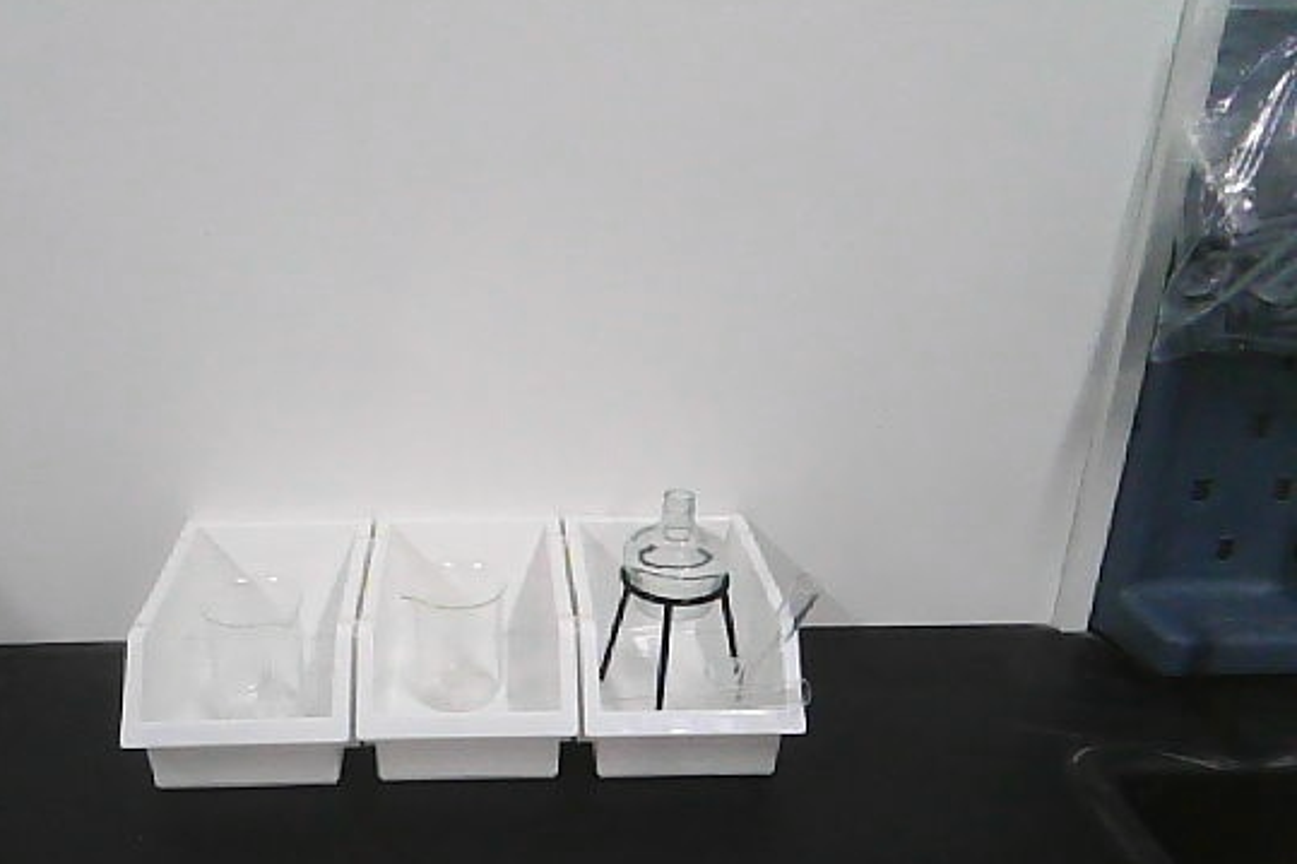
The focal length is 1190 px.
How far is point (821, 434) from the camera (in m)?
0.979
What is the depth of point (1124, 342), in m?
0.949
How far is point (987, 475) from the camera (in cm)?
101.3
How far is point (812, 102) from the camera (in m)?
0.880
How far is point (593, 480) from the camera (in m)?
0.994
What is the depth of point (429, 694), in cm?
94.7
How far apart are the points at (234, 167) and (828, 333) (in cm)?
47.7
